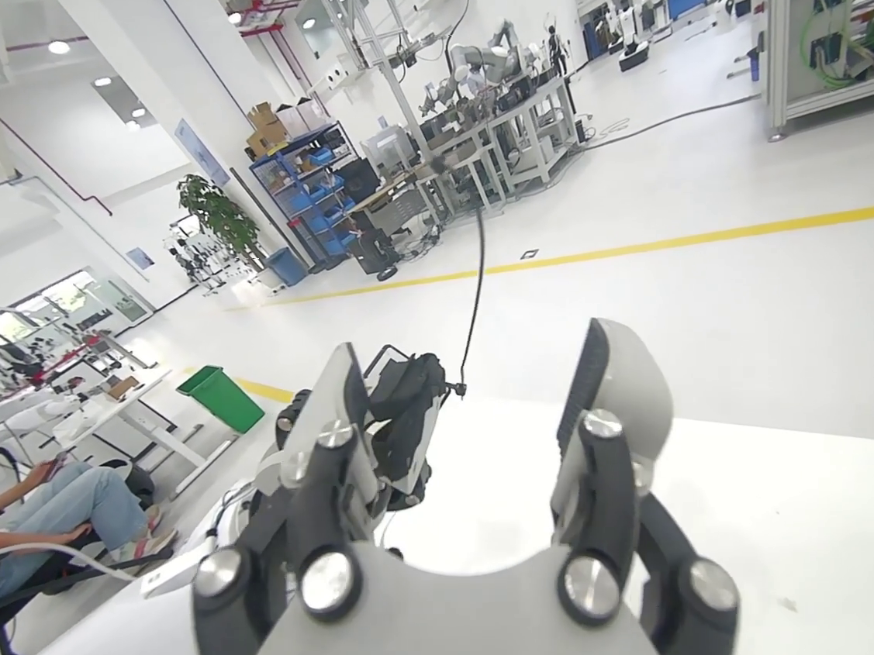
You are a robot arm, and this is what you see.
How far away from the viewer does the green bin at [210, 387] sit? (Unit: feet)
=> 7.6 feet
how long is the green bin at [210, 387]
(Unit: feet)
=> 1.7 feet
